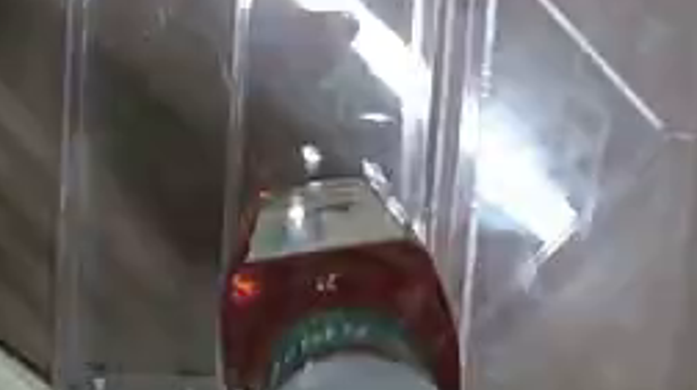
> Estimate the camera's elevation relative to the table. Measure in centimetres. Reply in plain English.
The camera is 47.3 cm above the table.
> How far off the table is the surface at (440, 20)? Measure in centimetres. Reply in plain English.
The surface at (440, 20) is 0.0 cm above the table.
